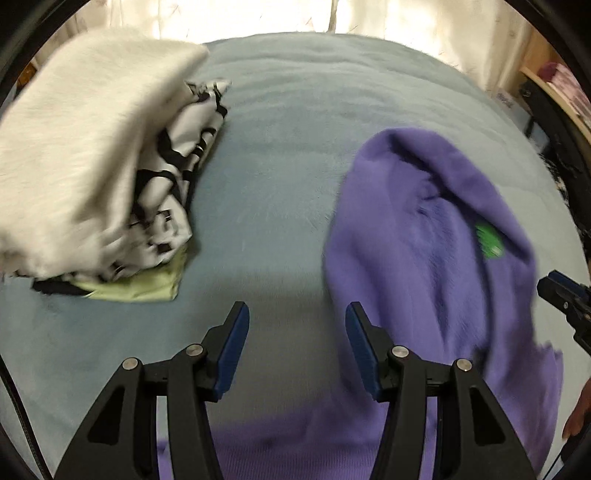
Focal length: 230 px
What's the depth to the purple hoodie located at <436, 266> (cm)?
Depth: 17.1cm.
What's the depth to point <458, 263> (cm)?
Depth: 17.0cm.
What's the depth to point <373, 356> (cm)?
Depth: 7.4cm.
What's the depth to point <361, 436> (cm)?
Depth: 11.8cm.
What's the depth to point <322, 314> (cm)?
Depth: 16.9cm.
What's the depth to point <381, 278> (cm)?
Depth: 15.3cm.
